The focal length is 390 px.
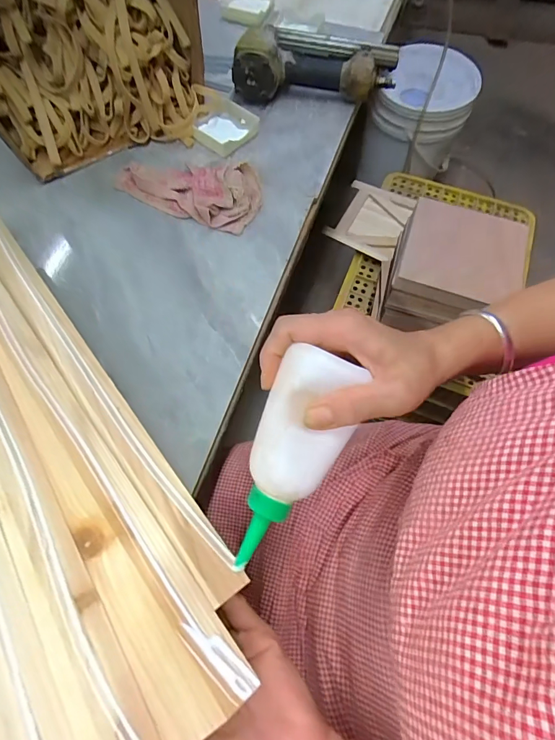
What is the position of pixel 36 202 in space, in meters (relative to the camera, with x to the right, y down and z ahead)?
(-0.299, -0.208, 0.486)

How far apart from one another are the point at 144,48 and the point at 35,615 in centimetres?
57.3

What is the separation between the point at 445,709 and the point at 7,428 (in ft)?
1.00

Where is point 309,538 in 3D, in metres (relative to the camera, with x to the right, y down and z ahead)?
(0.033, 0.177, 0.411)

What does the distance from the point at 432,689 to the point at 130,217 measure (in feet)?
1.68

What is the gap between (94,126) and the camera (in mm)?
531

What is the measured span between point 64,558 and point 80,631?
4.4cm

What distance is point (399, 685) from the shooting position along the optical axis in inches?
7.29

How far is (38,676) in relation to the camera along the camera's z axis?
0.22 m

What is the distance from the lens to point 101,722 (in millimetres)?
219

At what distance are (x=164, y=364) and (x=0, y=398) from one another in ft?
0.48

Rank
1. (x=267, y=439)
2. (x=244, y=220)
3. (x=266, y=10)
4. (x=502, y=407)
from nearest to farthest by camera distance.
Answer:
(x=502, y=407) → (x=267, y=439) → (x=244, y=220) → (x=266, y=10)

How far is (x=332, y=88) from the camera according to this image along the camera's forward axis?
55.8 centimetres

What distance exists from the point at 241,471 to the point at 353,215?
0.74 m

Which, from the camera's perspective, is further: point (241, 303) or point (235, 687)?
point (241, 303)

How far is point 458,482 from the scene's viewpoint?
0.21 m

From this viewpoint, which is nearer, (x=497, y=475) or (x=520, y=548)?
(x=520, y=548)

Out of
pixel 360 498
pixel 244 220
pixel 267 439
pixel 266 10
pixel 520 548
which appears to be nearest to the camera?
pixel 520 548

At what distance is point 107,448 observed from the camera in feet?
0.97

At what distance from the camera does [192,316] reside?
0.43m

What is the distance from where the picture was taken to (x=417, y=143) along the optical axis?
1.10 meters

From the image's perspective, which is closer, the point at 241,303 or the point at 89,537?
the point at 89,537

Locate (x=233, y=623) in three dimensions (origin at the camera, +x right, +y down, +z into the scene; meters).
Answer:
(-0.031, 0.179, 0.277)
